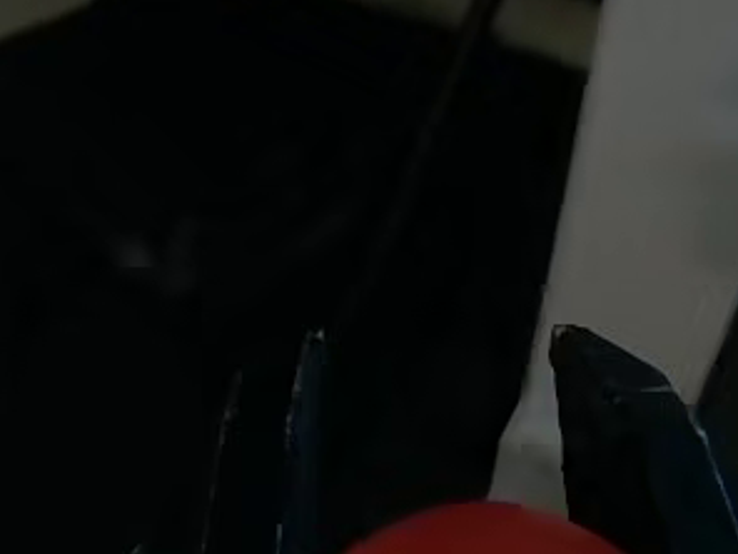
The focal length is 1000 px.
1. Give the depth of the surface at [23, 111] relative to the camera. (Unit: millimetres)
approx. 897 mm
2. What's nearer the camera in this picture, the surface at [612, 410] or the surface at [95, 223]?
the surface at [612, 410]
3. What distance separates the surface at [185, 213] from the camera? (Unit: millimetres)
approx. 824 mm
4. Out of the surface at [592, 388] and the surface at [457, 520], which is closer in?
the surface at [457, 520]
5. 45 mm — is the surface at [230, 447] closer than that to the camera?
no
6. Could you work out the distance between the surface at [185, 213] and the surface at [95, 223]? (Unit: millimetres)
approx. 72 mm
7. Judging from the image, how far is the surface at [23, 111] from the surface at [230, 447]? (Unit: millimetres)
approx. 882 mm
